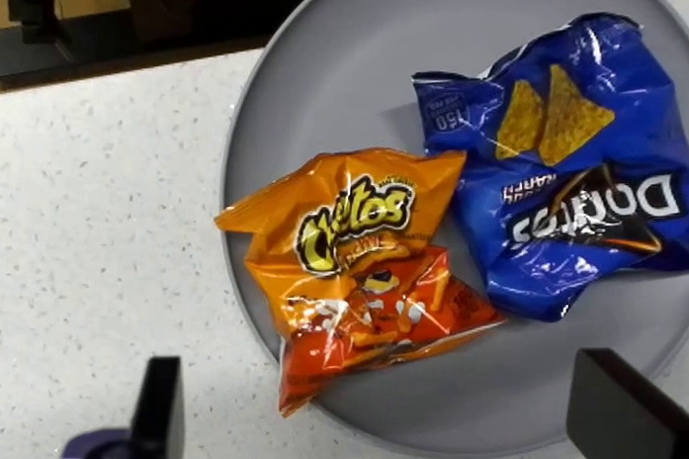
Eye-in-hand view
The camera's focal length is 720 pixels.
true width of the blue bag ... 113 mm
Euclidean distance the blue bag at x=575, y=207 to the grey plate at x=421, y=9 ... 124 mm
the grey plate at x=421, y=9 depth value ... 362 mm
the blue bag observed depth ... 344 mm
